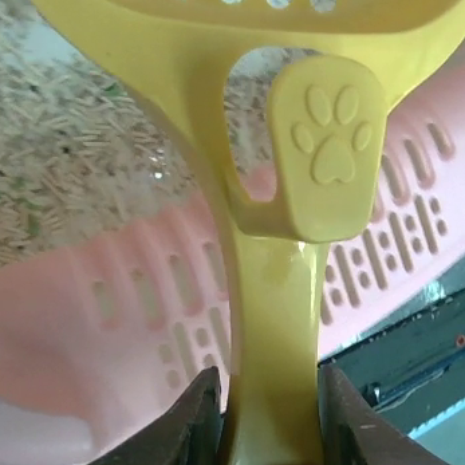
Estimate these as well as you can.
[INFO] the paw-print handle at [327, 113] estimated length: 3.0 cm
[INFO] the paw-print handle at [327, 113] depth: 8.5 cm
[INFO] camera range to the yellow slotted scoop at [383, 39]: 9.4 cm
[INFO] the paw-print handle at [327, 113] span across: 1.9 cm
